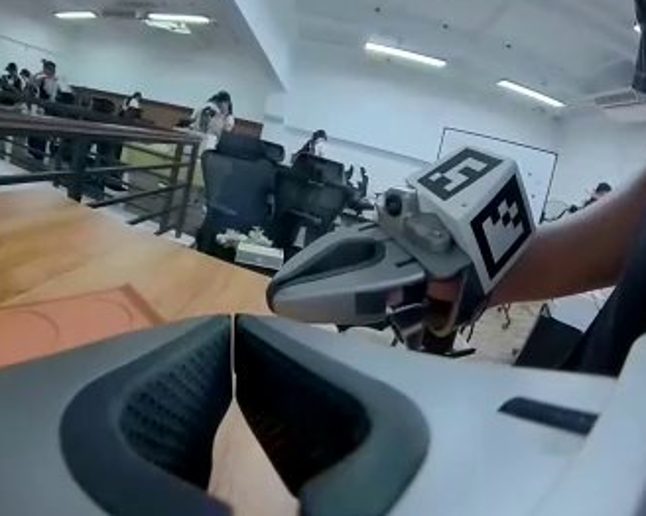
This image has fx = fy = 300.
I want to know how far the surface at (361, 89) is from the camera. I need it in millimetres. Around 5328 mm.
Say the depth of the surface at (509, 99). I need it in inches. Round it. 216 in, roughly.
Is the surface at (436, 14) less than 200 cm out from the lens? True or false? false
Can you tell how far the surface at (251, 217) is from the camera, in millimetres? Its depth is about 1984 mm.
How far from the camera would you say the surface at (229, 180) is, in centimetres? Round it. The camera is 181 cm from the surface at (229, 180).
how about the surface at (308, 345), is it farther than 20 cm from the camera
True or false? false
